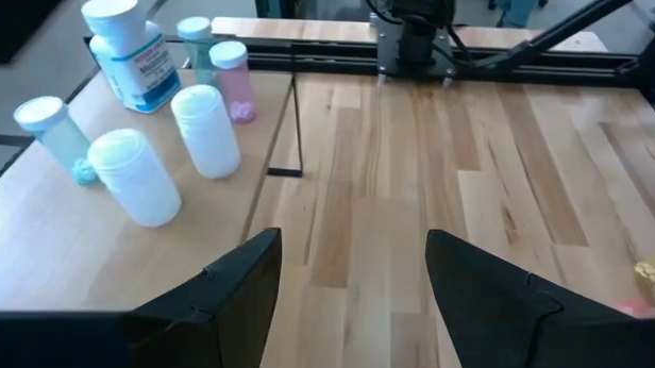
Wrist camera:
Estimate how far the pink bottle at (x=234, y=81) lies from pixel (x=34, y=229) in the physical scene. Write numbers in words.
Answer:
Seventeen centimetres.
Estimate how far pixel (x=528, y=34) lies from pixel (x=128, y=306) in the physical scene. Write numbers in words.
Answer:
Seventy-seven centimetres.
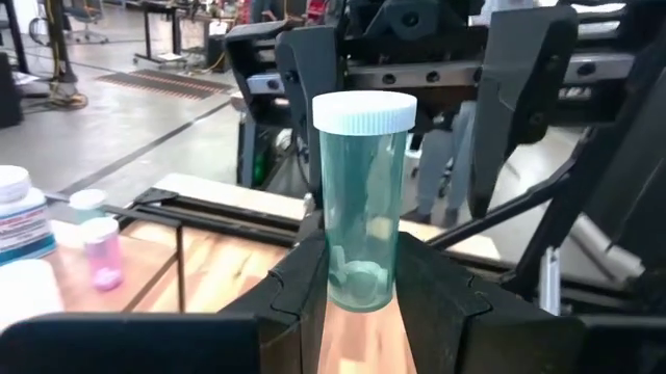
Estimate how far pixel (x=72, y=26) lies from the white jar at (x=19, y=217) in the physical scene. Write numbers in words.
Answer:
Six hundred sixty-one centimetres.
Estimate how far pixel (x=137, y=22) lies from pixel (x=81, y=103) in the physical scene. Write numbers in words.
Answer:
Three hundred four centimetres.
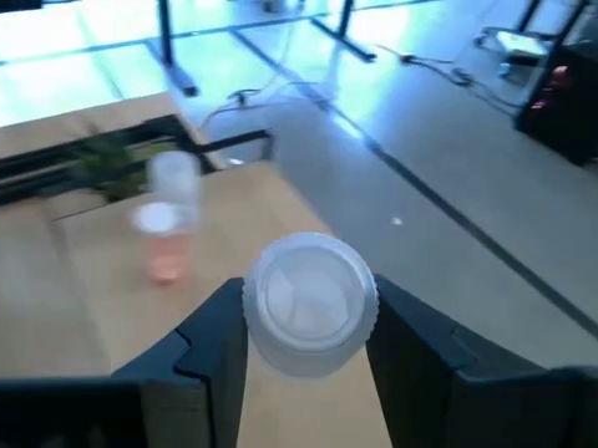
Estimate how far pixel (x=432, y=192) lies from the white-capped bottle at (x=309, y=305) in the physical scene. Write numbers in words.
Answer:
Two hundred five centimetres.
Estimate how far pixel (x=522, y=131) lies from pixel (x=432, y=182) in the physical scene. Write numbers in words.
Answer:
Ninety centimetres.
